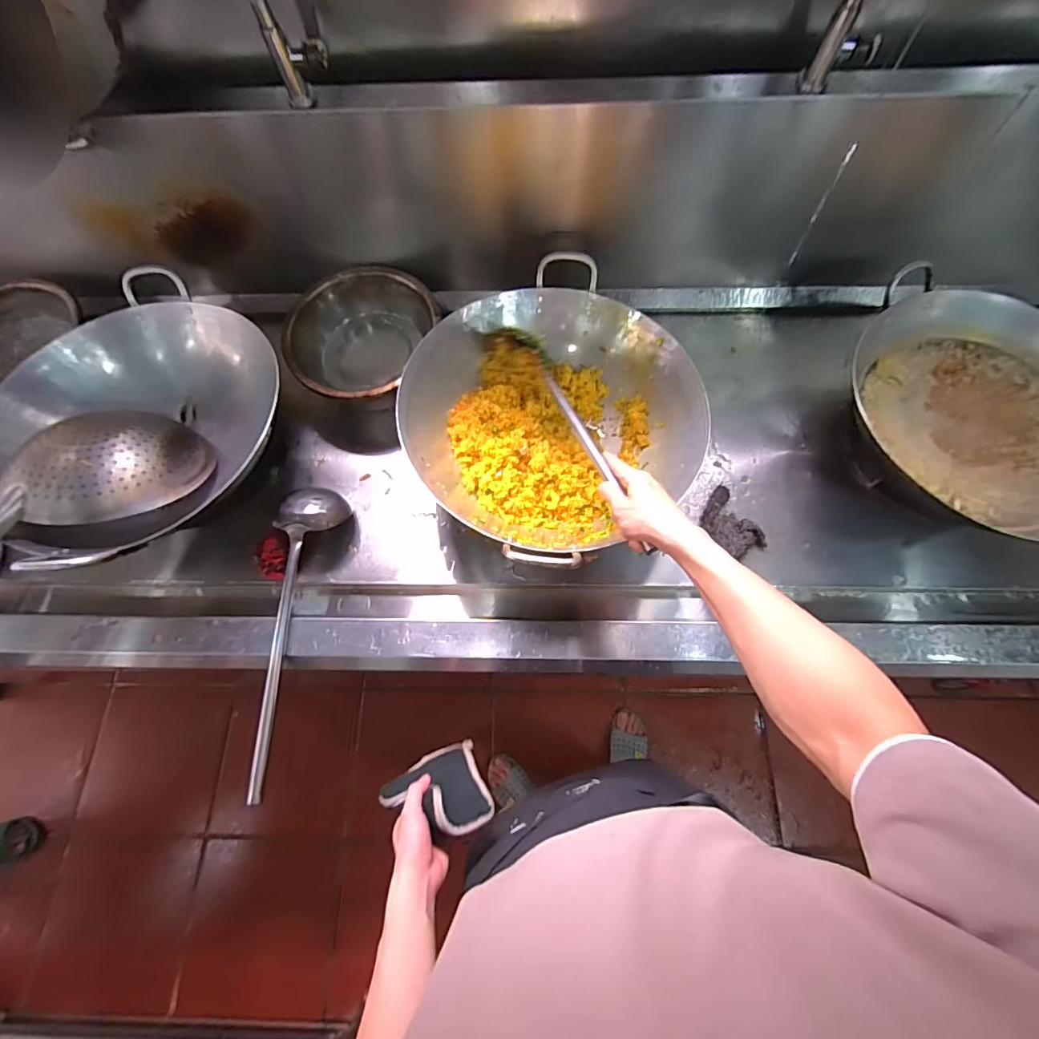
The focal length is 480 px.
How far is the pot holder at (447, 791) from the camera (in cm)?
67.6
